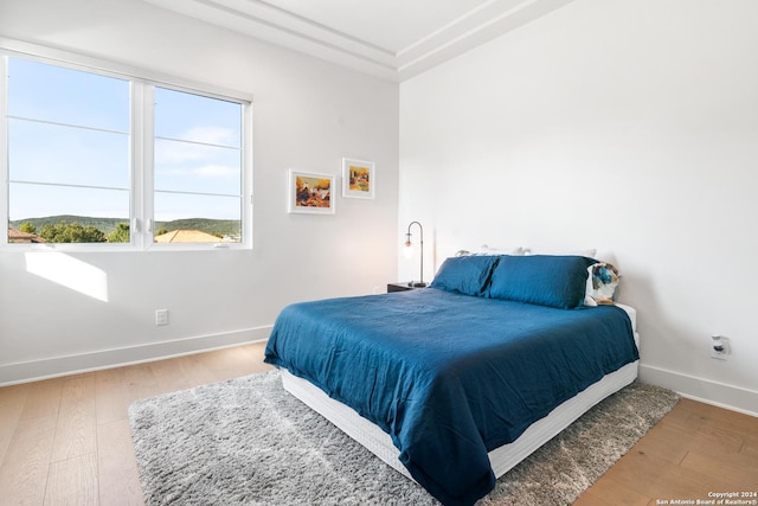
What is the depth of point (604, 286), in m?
2.648
